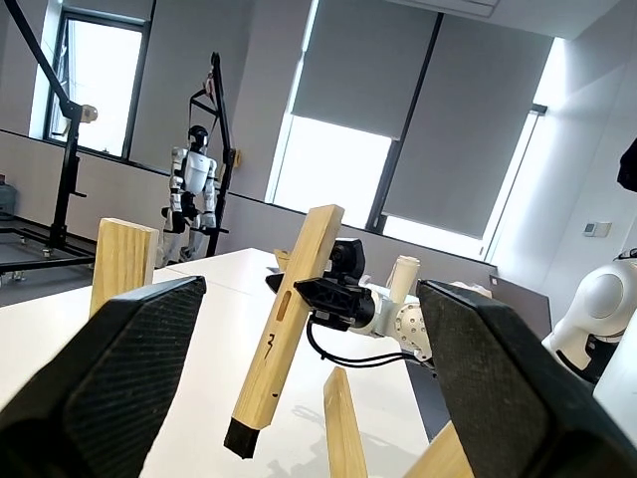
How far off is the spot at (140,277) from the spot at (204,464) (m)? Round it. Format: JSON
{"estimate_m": 0.22}
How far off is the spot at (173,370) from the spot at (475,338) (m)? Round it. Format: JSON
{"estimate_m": 0.07}
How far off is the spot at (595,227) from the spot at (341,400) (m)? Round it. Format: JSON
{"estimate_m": 1.81}
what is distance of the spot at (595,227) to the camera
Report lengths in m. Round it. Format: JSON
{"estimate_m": 1.50}
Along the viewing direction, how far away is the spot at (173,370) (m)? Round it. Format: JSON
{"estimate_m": 0.08}
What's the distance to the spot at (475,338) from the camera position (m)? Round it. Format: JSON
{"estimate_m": 0.07}
